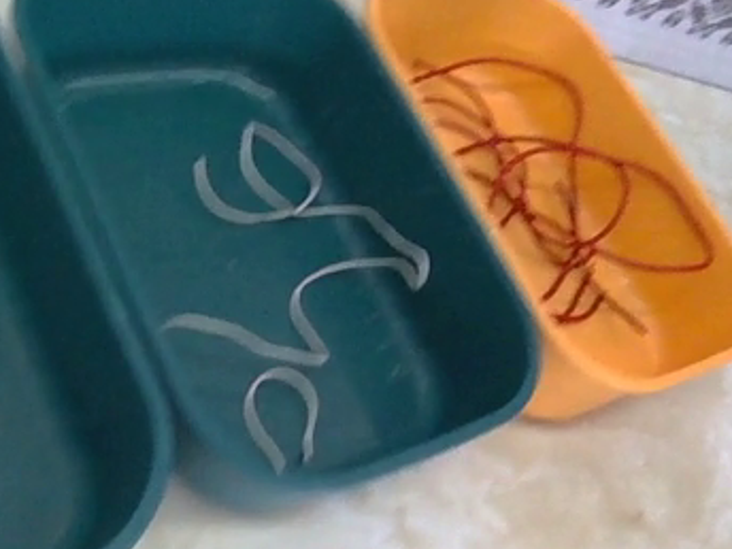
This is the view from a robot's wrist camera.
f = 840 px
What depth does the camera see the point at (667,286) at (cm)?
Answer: It's 48.1 cm away.
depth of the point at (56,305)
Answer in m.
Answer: That's 0.292 m.
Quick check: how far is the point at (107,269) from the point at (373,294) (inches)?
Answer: Somewhere around 6.3 in.
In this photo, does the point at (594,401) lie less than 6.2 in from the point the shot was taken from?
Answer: No.
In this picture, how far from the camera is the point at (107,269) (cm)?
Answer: Roughly 26.9 cm.
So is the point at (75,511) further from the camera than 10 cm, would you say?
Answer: Yes.
